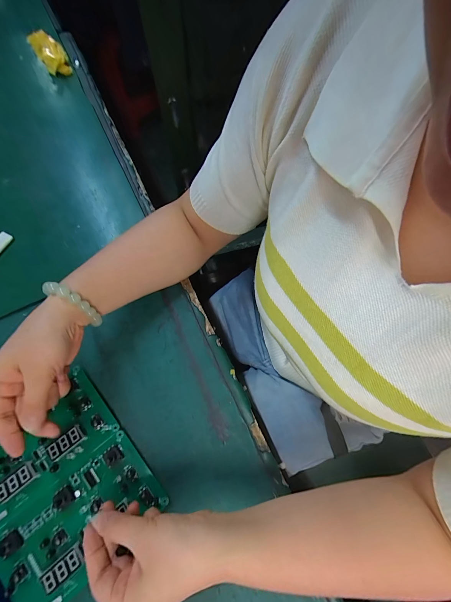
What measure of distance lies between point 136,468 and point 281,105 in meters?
0.391

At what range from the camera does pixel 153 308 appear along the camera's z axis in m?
0.390

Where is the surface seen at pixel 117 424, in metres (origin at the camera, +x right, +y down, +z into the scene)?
(-0.135, 0.153, 0.336)

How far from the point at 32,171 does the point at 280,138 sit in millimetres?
450

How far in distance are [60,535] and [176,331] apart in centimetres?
25.0

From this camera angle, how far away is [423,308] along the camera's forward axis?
0.176 meters

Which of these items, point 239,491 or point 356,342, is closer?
point 356,342

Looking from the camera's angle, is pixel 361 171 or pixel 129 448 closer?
pixel 361 171

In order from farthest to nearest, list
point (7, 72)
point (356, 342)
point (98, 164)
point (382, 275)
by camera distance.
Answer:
point (7, 72)
point (98, 164)
point (356, 342)
point (382, 275)

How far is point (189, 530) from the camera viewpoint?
22.6 centimetres

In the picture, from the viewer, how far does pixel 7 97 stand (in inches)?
18.70

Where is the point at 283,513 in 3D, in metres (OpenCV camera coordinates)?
(0.052, 0.193, 0.246)

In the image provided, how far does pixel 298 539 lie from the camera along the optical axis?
22.6cm

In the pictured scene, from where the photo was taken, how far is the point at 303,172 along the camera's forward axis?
0.210m

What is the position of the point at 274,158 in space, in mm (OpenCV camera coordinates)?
(40, -115, 219)

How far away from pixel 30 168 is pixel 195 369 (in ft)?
1.425

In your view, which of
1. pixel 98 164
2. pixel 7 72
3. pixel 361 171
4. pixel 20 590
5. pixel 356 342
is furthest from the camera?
pixel 7 72

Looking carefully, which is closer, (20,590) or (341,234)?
(341,234)

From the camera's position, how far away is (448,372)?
17.3 centimetres

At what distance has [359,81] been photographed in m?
0.163

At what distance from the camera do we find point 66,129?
1.517 feet

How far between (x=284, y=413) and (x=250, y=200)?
30.8 cm

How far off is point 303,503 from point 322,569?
0.155 ft
